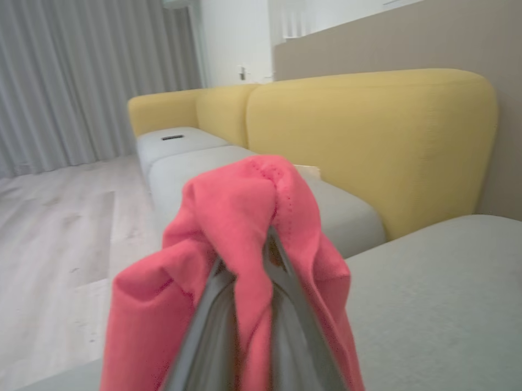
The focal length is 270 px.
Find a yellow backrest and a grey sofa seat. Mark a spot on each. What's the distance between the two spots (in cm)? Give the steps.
Yellow backrest: pixel (391, 128), depth: about 70.6 cm
Grey sofa seat: pixel (464, 331), depth: about 32.2 cm
Offset across the image: about 38.3 cm
Depth offset = 70.6 - 32.2 = 38.4 cm
Distance = sqrt(offset across the image^2 + depth offset^2) = sqrt(38.3^2 + 38.4^2) = 54.2 cm
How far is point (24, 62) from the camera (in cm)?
265.6
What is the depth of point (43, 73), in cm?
275.8
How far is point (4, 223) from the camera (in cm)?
176.9
